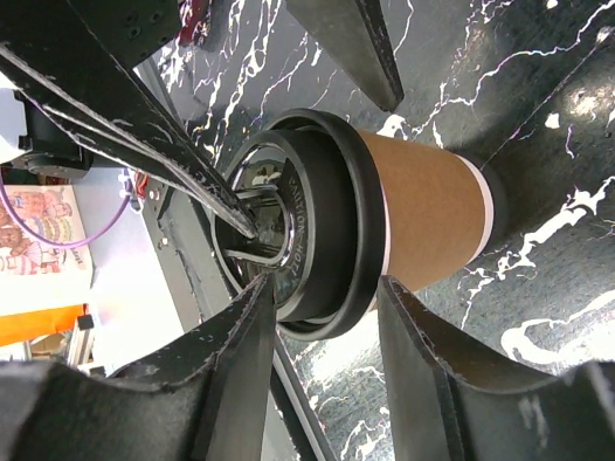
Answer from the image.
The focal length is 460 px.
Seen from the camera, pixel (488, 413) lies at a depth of 2 inches.
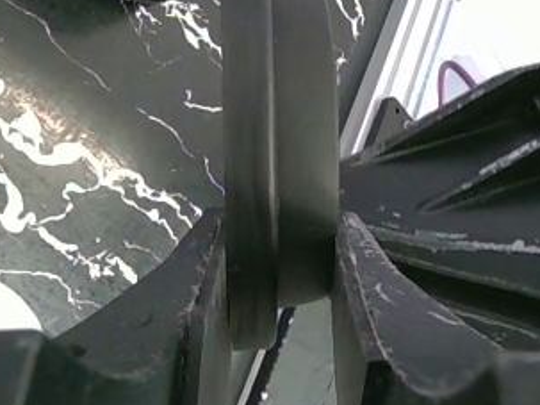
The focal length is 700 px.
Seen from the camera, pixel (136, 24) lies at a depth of 18 inches.
